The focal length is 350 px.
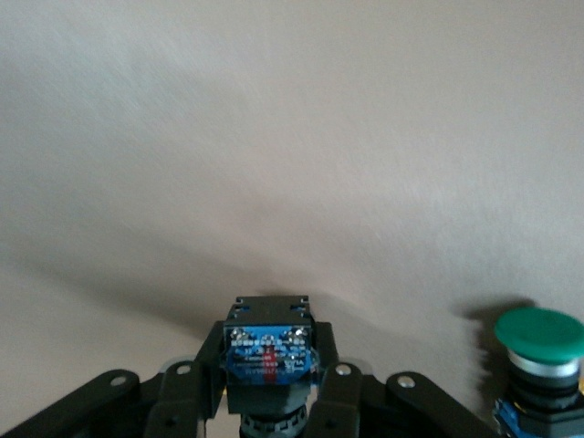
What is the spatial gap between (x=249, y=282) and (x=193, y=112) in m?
0.085

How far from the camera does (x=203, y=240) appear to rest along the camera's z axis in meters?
0.172

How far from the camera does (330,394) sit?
0.102 metres

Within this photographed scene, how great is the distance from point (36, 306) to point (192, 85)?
0.133 metres

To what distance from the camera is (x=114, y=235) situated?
17.0cm

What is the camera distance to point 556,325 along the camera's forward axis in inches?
6.70

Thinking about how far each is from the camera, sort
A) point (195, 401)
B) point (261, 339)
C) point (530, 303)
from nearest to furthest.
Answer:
1. point (195, 401)
2. point (261, 339)
3. point (530, 303)

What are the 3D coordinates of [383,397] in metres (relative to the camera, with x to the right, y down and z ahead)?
(0.028, 0.055, 0.110)

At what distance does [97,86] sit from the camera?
15.9 cm

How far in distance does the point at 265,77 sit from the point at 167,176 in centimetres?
6.5

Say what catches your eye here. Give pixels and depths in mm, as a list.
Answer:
- button (542, 337): 166 mm

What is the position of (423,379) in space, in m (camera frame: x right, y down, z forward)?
(0.041, 0.049, 0.110)

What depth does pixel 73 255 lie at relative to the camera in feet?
0.562

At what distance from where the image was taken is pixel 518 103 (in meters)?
0.165

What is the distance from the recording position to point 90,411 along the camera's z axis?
95mm

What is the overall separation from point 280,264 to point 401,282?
0.204 feet

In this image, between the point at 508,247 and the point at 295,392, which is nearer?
the point at 295,392

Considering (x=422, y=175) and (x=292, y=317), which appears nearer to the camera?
(x=292, y=317)
